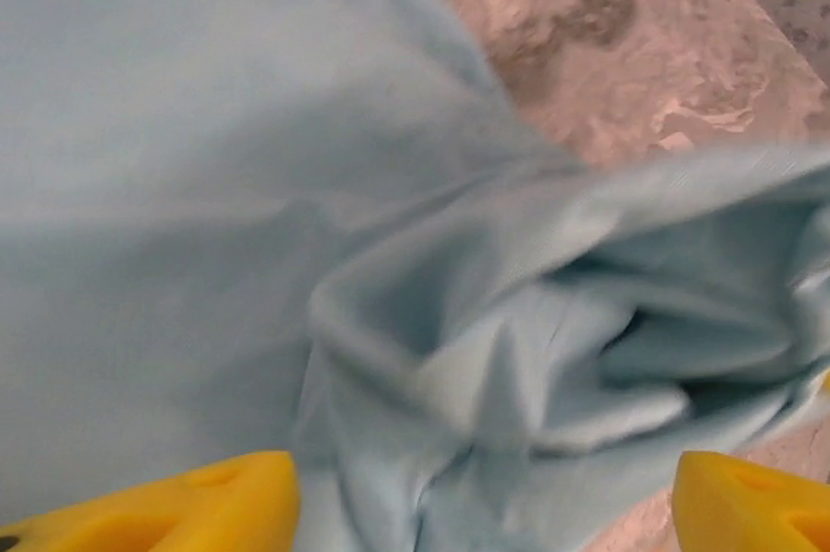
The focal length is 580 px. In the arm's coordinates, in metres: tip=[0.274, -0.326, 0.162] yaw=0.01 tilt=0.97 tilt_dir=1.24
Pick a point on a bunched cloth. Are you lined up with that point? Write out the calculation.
Bunched cloth: at (588, 357)
Spot straight below the gripper: (317, 513)
Error right in the image ≈ 0.037 m
Error up in the image ≈ 0.032 m
Image right, in the arm's axes = (cos(yaw), sin(yaw)) = (cos(0.01), sin(0.01)) = (1.000, 0.010)
Image up, in the arm's axes = (-sin(yaw), cos(yaw)) = (-0.010, 1.000)
Move = error right × image right + error up × image up = 0.037 × (1.000, 0.010) + 0.032 × (-0.010, 1.000) = (0.037, 0.032) m
New position = tip + move = (0.274, -0.326) + (0.037, 0.032) = (0.311, -0.294) m
Length of the move = √(0.037² + 0.032²) = 0.049 m
Lined up (within 0.02 m)? 0.049 ≥ 0.02, so no
